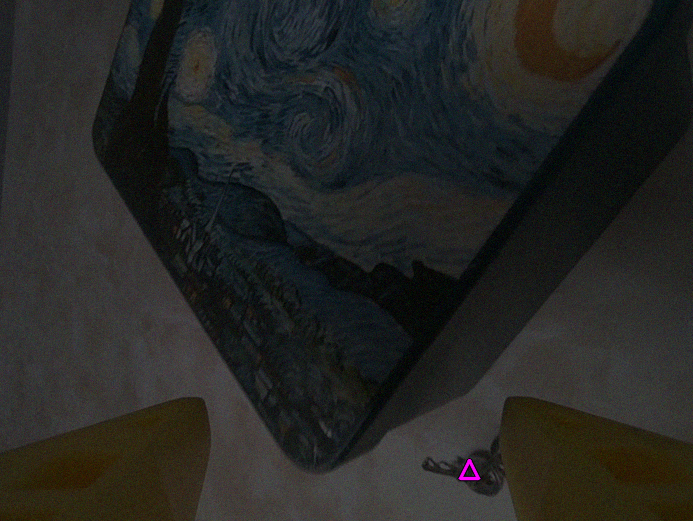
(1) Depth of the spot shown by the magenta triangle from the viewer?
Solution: 16.0 centimetres or so.
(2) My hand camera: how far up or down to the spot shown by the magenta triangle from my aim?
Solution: 6.8 centimetres down in the tool frame.
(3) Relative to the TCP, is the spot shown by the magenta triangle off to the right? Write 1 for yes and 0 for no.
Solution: 1
